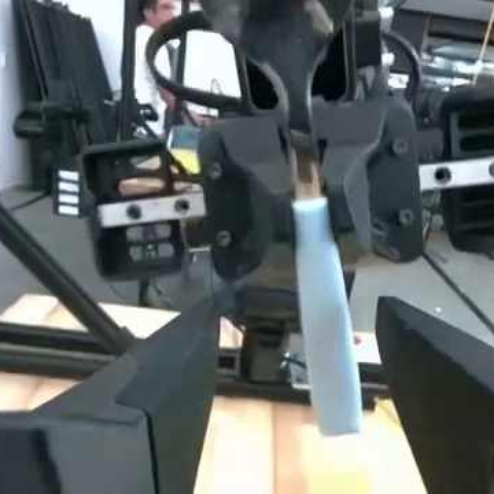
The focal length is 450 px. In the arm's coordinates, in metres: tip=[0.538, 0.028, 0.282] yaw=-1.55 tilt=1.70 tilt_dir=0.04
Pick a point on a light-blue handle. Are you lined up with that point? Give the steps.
Light-blue handle: at (324, 330)
Where the gripper would land if it went straight down: (310, 318)
Offset right in the picture ≈ 0.005 m
Offset up in the picture ≈ 0.006 m, after correcting for the viewing angle (in raw pixels, the point is below the landing spot)
Picture right, in the arm's axes = (cos(yaw), sin(yaw)) = (cos(-1.55), sin(-1.55)) = (0.021, -1.000)
Picture up, in the arm's axes = (-sin(yaw), cos(yaw)) = (1.000, 0.021)
Move = offset right × picture right + offset up × picture up = 0.005 × (0.021, -1.000) + 0.006 × (1.000, 0.021) = (0.006, -0.005) m
Goal = tip + move = (0.538, 0.028) + (0.006, -0.005) = (0.544, 0.023) m
Length of the move = √(0.006² + (-0.005)²) = 0.008 m
Lined up (within 0.02 m)? 0.008 < 0.02, so yes
